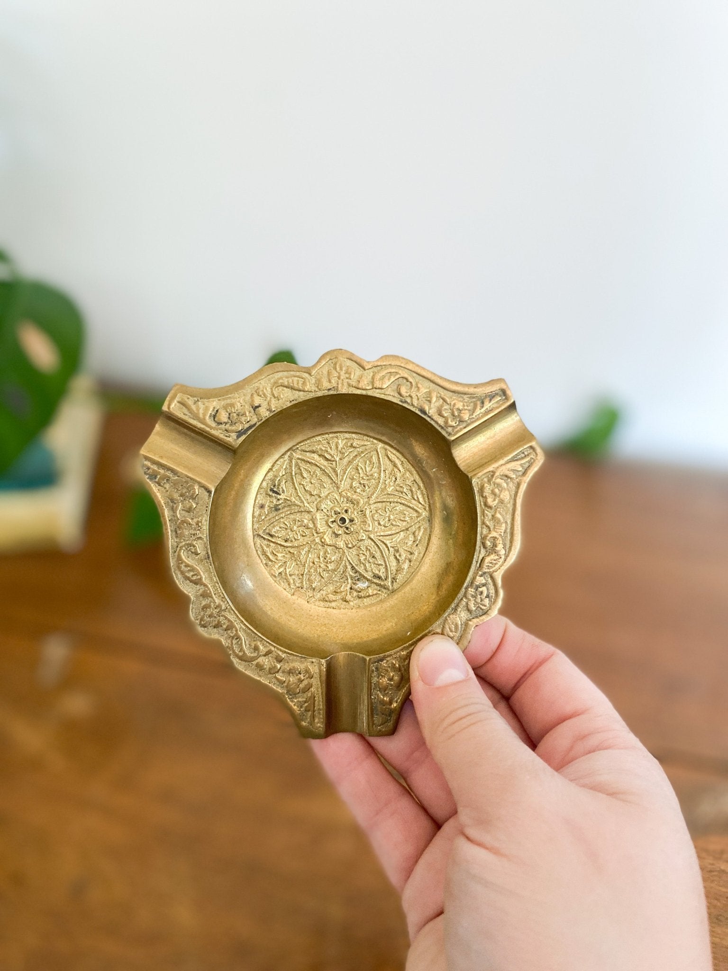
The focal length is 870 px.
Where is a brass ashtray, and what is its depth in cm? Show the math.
Pixel: (340, 522)
Opposite edges: (183, 587), (535, 441)
Apparent size = sqrt((535 - 183)^2 + (587 - 441)^2) = 381 px
Actual size ≈ 11.1 cm
Depth = focal length * actual size / apparent size = 870 * 11.1 / 381 = 25.3 cm
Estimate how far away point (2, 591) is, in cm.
36.0
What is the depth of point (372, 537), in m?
0.256
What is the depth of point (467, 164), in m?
0.289
